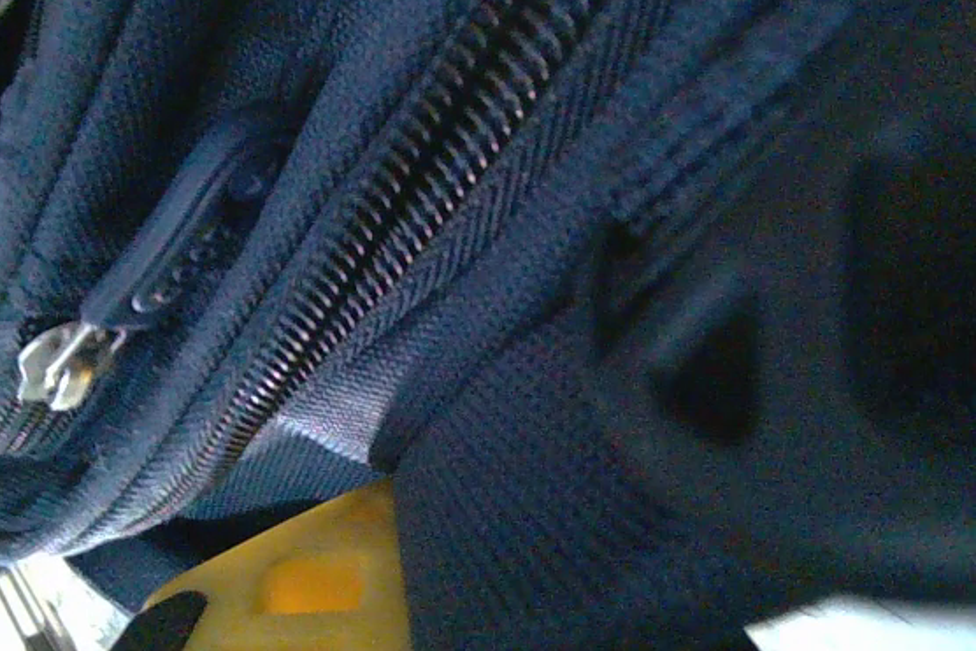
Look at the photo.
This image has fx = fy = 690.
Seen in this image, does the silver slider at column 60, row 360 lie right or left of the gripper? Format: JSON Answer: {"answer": "left"}
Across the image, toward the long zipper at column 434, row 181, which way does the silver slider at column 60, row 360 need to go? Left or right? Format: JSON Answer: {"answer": "right"}
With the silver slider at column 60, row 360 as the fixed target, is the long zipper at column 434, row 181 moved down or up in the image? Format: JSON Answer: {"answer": "down"}
